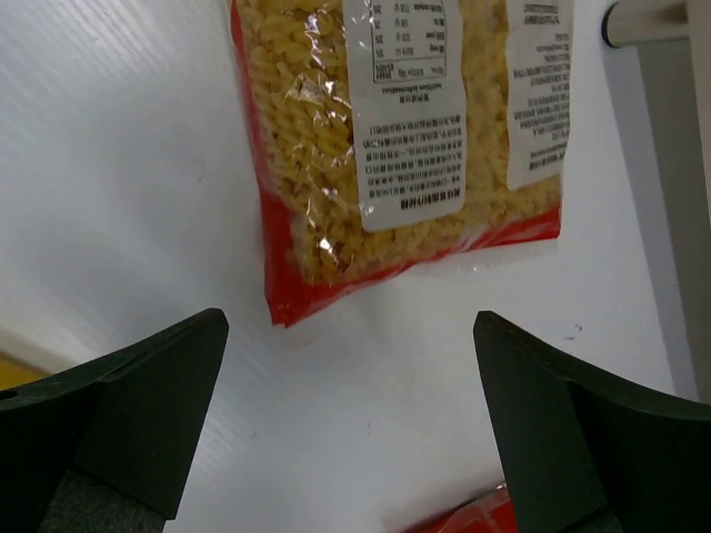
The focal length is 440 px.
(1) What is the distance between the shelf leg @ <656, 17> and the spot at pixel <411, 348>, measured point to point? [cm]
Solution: 22.1
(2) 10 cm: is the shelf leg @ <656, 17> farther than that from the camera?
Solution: yep
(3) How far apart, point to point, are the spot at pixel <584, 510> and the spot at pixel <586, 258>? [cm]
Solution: 26.5
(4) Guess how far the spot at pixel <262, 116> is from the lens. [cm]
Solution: 15.6
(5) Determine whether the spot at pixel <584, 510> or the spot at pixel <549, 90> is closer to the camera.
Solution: spot at pixel <584, 510>
